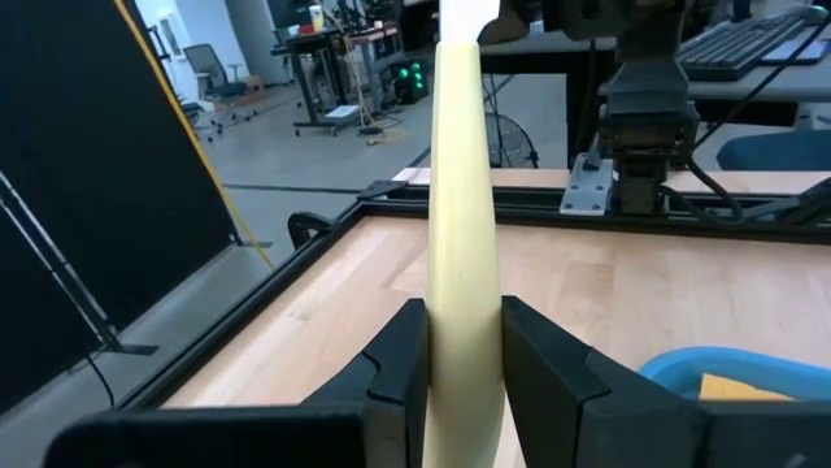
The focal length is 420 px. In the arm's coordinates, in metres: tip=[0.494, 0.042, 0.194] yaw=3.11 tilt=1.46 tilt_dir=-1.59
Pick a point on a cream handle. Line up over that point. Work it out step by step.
Cream handle: at (457, 195)
Where the gripper would land: (457, 312)
Offset right in the image ≈ 0.004 m
Offset up in the image ≈ 0.015 m
Image right, in the arm's axes = (cos(yaw), sin(yaw)) = (cos(3.11), sin(3.11)) = (-1.000, 0.032)
Image up, in the arm's axes = (-sin(yaw), cos(yaw)) = (-0.032, -1.000)
Move = offset right · image right + offset up · image up = 0.004 · (-1.000, 0.032) + 0.015 · (-0.032, -1.000) = (-0.004, -0.015) m
Goal = tip + move = (0.494, 0.042) + (-0.004, -0.015) = (0.490, 0.027) m
Distance to move = √((-0.004)² + (-0.015)²) = 0.016 m
Already lined up (within 0.02 m)? 0.016 < 0.02, so yes
